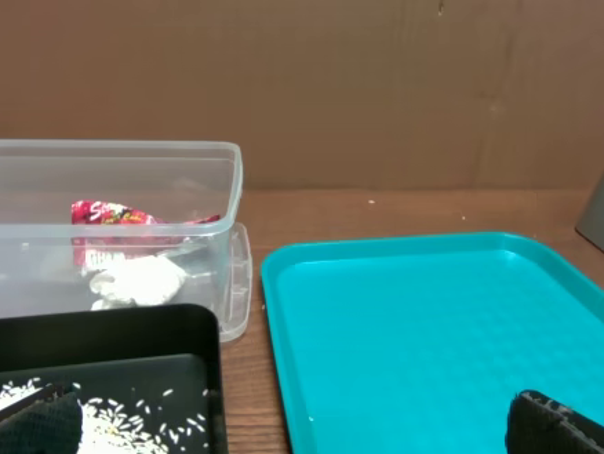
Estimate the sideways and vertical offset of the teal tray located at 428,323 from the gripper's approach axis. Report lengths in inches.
right 4.4 inches and down 5.9 inches

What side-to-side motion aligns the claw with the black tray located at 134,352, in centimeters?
left 11.8 centimeters

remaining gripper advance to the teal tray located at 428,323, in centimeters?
24.1 centimeters

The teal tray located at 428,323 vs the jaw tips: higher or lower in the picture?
higher

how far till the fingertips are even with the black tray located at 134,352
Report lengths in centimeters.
18.8 centimeters

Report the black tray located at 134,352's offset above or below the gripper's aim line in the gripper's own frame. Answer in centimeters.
down 13.7 centimeters

